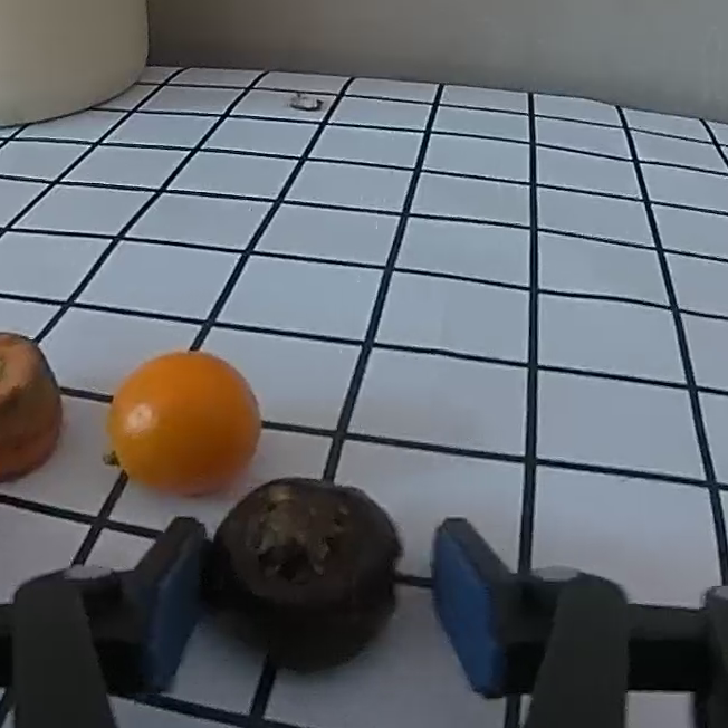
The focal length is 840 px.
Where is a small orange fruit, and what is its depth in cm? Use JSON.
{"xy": [183, 424], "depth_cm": 17.7}
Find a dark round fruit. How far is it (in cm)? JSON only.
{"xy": [307, 551], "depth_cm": 14.8}
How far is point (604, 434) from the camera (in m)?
0.21
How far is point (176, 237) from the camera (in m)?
0.29
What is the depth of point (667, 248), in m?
0.29
